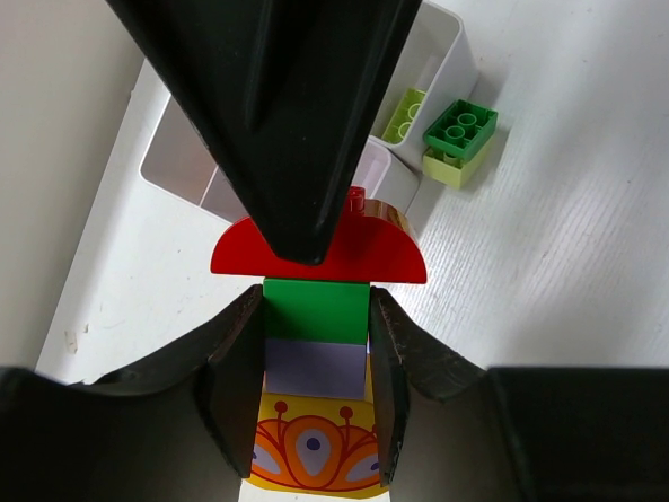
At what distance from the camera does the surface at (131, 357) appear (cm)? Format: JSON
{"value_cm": 49.7}

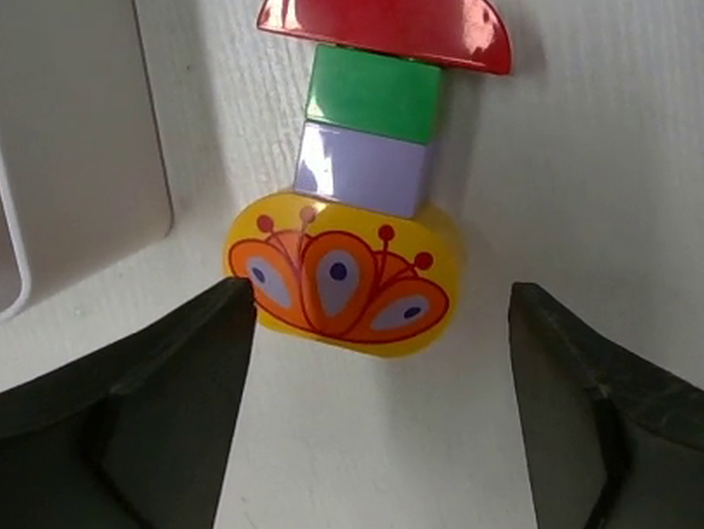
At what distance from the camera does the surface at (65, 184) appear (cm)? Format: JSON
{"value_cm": 16.8}

